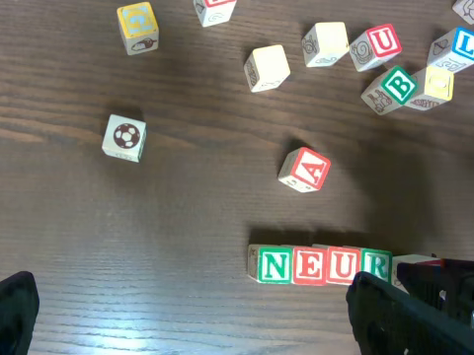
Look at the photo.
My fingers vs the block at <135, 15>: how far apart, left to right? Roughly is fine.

left 5 centimetres

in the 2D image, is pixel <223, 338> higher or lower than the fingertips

lower

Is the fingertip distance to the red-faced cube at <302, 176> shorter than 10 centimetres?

no

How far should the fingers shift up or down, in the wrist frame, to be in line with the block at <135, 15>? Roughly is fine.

up 8 centimetres

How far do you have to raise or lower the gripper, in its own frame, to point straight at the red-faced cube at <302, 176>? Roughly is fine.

down 5 centimetres

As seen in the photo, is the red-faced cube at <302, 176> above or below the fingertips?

above

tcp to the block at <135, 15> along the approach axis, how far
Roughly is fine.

roughly 24 centimetres

